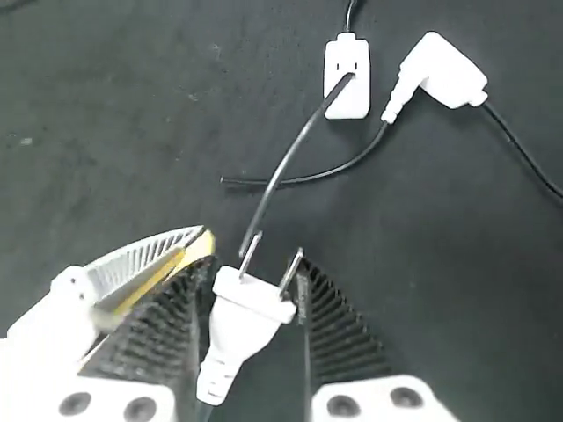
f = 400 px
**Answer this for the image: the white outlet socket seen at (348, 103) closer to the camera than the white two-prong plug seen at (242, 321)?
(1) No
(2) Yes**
1

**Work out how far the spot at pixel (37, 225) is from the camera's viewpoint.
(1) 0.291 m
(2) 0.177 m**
1

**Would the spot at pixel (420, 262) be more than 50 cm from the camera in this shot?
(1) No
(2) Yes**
1

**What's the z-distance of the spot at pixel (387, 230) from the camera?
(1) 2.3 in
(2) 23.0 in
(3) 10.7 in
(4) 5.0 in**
3

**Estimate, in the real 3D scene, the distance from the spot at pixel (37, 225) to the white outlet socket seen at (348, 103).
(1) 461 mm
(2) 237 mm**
2

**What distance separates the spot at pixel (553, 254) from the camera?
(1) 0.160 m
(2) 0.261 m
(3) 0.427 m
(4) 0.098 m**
2

